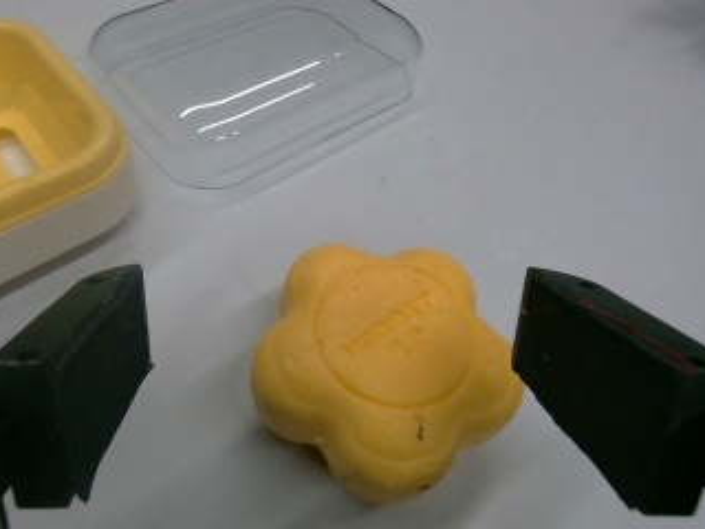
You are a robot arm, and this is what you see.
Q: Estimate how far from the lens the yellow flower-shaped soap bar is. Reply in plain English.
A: The z-distance from the camera to the yellow flower-shaped soap bar is 10.3 centimetres.
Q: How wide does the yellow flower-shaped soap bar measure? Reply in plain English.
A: A gripper closing on the yellow flower-shaped soap bar needs an opening of about 5.6 centimetres.
